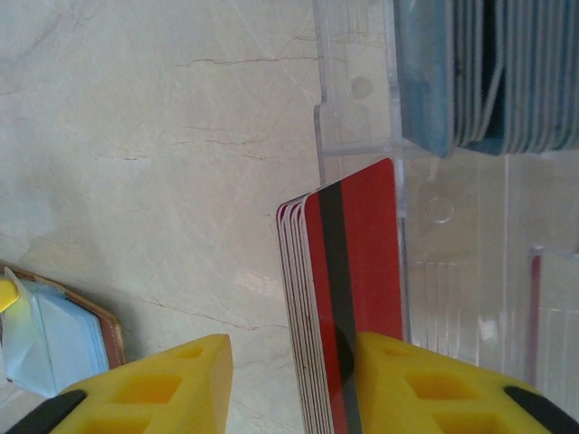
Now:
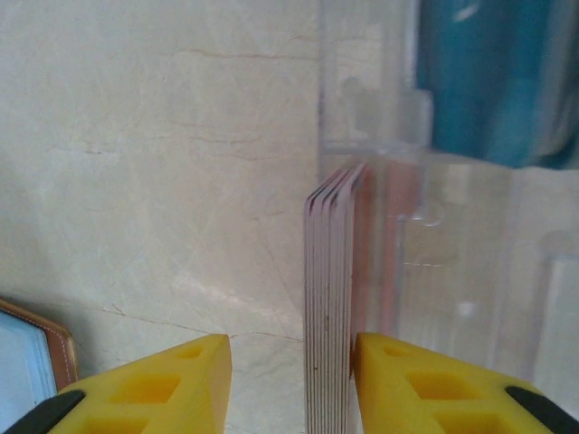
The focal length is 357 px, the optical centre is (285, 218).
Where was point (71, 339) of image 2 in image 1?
[118, 326]
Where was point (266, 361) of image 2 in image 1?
[285, 353]
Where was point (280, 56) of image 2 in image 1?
[281, 58]
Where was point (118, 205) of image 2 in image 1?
[152, 206]
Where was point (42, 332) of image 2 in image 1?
[97, 318]
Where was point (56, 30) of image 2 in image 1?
[97, 54]
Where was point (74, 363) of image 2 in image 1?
[121, 347]
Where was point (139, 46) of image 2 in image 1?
[161, 61]
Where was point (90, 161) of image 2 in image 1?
[128, 167]
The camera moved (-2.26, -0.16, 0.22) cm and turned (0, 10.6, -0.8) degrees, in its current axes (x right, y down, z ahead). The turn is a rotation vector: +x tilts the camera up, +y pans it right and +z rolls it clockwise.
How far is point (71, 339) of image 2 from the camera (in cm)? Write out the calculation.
Same point in image 1: (118, 326)
Lens distortion: small
Corrected for the turn = (118, 326) rotated by (0, -10.6, 0.8) degrees = (27, 335)
Shift in x = 27 - 71 = -44 px
Pixels from centre = 27 - 285 = -258 px
Depth = (focal length · move right - pixels from centre · move ahead) / shift = (357 · (-2.26) - (-258) · 0.22) / (-44) = (-806.82 - (-56.76)) / (-44) = -750.06 / (-44) = 17.0 cm
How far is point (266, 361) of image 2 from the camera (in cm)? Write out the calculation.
Same point in image 1: (285, 353)
Lens distortion: small
Corrected for the turn = (285, 353) rotated by (0, -10.6, 0.8) degrees = (216, 355)
Shift in x = 216 - 266 = -50 px
Pixels from centre = 216 - 285 = -69 px
Depth = (focal length · move right - pixels from centre · move ahead) / shift = (357 · (-2.26) - (-69) · 0.22) / (-50) = (-806.82 - (-15.18)) / (-50) = -791.64 / (-50) = 15.8 cm
